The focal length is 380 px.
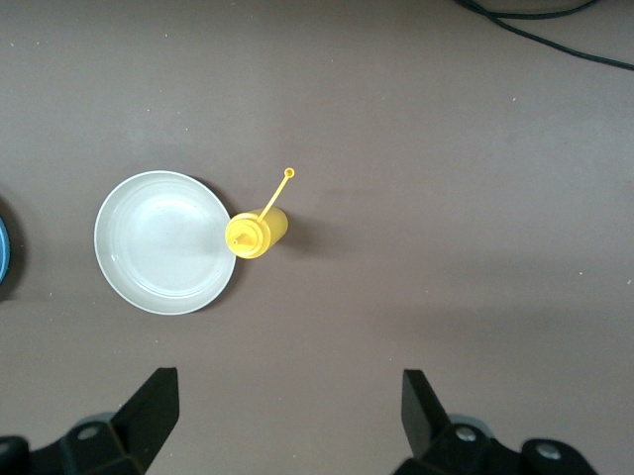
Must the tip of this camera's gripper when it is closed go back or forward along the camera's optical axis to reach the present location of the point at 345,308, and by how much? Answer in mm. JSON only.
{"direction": "forward", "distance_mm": 376}

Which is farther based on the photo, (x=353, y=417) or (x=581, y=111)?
(x=353, y=417)

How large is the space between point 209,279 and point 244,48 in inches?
12.32

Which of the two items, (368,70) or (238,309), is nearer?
(368,70)

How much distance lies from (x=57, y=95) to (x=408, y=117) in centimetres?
47.9

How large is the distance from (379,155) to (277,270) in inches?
8.25

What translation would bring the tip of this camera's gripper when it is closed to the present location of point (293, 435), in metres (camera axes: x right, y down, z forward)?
(-0.028, 0.237, 0.409)

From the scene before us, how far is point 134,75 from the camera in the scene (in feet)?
1.68

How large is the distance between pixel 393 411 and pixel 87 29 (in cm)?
68.0

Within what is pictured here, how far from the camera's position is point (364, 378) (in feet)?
1.81

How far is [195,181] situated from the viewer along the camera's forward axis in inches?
19.62

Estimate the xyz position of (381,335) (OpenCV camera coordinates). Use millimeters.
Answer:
(88, 137, 542)

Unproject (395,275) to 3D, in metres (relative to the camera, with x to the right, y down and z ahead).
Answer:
(0.105, 0.050, 0.528)

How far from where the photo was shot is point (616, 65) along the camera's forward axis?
475 millimetres

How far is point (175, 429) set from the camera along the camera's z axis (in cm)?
58.4

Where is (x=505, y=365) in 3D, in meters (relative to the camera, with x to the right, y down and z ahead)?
(0.263, 0.179, 0.538)

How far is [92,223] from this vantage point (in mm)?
546

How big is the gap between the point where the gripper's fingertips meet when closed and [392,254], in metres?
0.38

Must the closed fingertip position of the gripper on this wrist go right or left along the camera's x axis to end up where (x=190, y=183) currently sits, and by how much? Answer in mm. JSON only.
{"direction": "left", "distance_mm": 160}

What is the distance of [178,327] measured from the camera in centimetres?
56.0

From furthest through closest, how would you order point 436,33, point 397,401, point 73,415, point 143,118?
point 73,415 > point 397,401 > point 143,118 > point 436,33

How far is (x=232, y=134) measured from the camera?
1.692ft

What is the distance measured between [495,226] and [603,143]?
0.17 meters

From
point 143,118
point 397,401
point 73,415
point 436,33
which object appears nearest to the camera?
point 436,33

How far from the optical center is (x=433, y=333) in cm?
53.7

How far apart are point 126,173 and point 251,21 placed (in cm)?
26.7

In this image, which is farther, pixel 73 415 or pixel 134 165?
pixel 73 415
